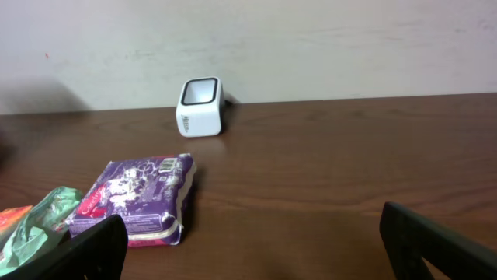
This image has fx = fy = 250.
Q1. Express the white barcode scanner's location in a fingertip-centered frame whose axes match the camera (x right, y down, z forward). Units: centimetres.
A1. (-8.9, -10.4, 39.9)

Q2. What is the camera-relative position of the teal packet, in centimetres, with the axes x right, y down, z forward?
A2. (-24.8, 10.8, 30.3)

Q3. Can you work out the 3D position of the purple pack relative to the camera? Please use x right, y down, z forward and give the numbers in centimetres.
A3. (-12.6, 6.0, 30.0)

